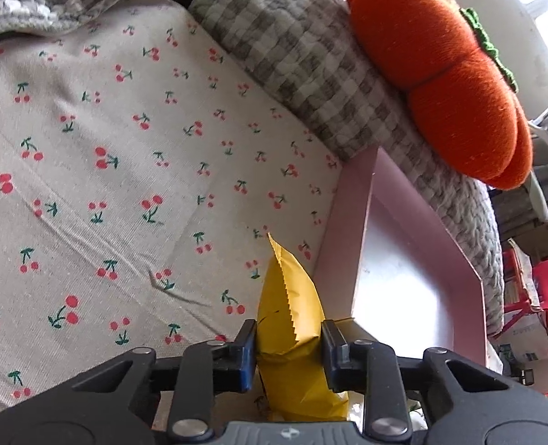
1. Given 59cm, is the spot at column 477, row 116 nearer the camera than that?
yes
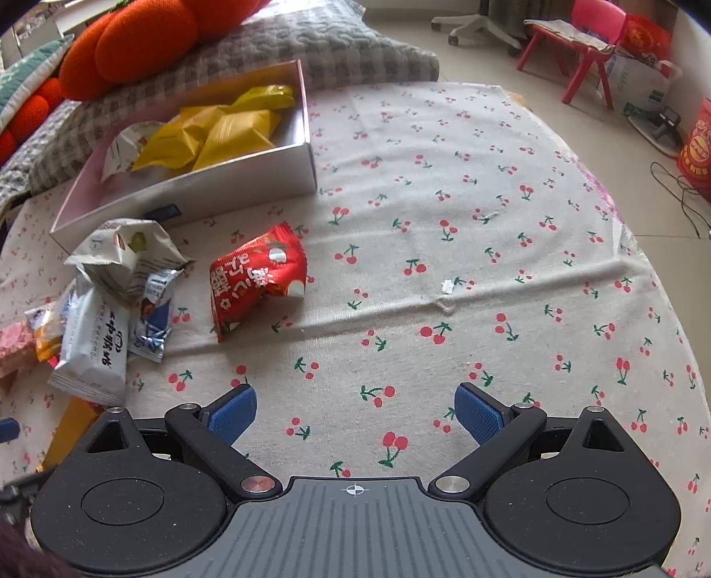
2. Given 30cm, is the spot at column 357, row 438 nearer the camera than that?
yes
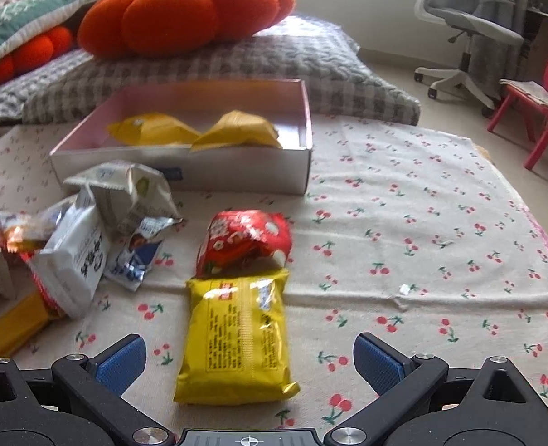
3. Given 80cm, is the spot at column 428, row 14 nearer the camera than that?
no
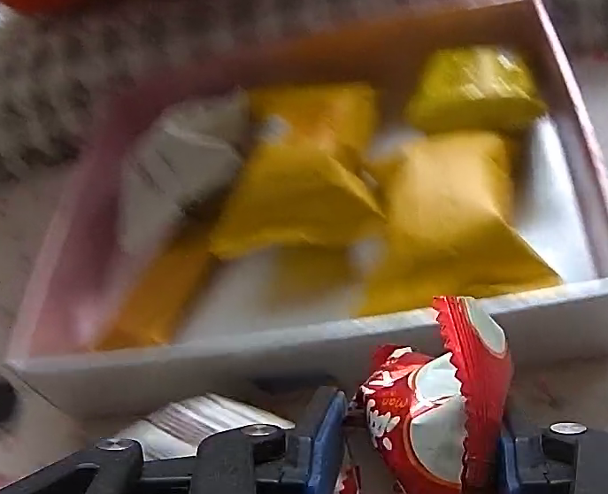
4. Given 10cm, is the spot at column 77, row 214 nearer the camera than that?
no
